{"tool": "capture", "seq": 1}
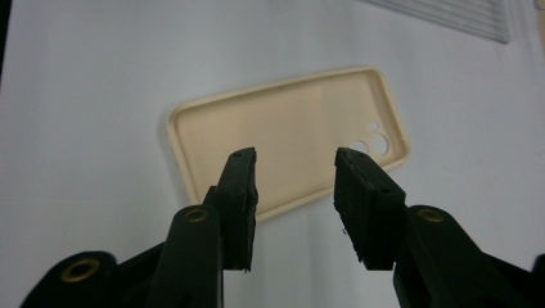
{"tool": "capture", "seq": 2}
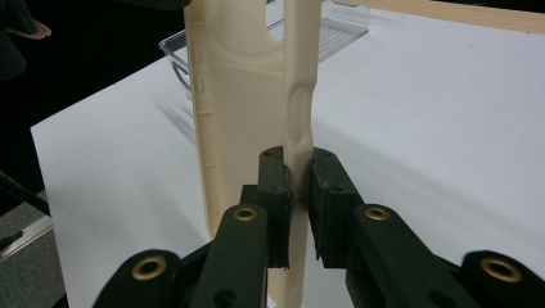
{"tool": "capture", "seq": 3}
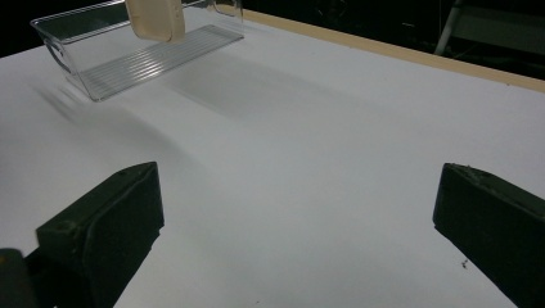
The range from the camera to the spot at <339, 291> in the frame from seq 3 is 16.7 cm.
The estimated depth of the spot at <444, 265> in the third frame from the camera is 17.7 cm.
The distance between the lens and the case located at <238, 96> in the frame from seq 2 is 10.2 cm.
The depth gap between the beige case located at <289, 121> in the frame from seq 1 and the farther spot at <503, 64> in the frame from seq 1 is 10.1 cm.
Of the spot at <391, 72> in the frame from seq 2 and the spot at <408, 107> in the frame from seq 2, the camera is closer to the spot at <408, 107> in the frame from seq 2.
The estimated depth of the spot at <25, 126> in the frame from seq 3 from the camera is 29.7 cm.
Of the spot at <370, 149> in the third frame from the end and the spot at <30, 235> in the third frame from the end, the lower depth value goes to the spot at <30, 235> in the third frame from the end.
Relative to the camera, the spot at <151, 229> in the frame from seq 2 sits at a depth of 23.3 cm.
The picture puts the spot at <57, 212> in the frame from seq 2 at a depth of 27.1 cm.
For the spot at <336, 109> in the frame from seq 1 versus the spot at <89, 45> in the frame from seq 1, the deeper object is the spot at <336, 109> in the frame from seq 1.
